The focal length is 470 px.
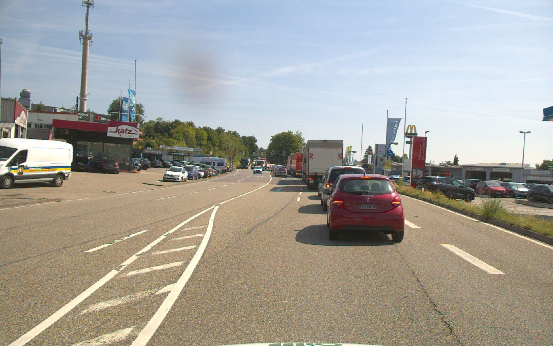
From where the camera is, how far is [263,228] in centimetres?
1252

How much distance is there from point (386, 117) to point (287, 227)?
39.1 metres

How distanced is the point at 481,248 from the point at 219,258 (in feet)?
17.7

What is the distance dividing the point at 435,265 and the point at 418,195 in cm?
2180

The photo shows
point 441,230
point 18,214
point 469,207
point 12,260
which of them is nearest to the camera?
point 12,260

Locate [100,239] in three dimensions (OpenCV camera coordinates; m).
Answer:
(-3.92, 1.44, 10.13)

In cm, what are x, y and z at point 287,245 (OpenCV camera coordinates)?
(13, 150, 970)

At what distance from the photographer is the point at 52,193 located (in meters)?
23.8

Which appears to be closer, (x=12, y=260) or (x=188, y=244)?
(x=12, y=260)

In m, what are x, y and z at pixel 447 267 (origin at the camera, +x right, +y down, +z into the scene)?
(2.74, 1.53, 7.65)

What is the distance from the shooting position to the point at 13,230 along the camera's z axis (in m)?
11.5

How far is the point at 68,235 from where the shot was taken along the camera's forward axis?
10.7 m

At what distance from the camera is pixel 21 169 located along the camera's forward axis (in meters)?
24.2

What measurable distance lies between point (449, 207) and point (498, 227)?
300 inches

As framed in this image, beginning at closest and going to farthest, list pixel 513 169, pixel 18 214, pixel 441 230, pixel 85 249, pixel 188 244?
pixel 85 249 → pixel 188 244 → pixel 441 230 → pixel 18 214 → pixel 513 169

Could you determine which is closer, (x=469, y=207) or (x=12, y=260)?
(x=12, y=260)

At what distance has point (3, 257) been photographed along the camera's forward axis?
8130mm

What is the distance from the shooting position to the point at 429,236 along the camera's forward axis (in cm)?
1133

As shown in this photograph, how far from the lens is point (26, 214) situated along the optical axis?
50.4 ft

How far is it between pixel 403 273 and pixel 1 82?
28635 millimetres

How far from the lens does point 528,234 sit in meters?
12.1

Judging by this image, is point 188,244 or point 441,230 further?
point 441,230

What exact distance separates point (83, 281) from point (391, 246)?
5989 mm
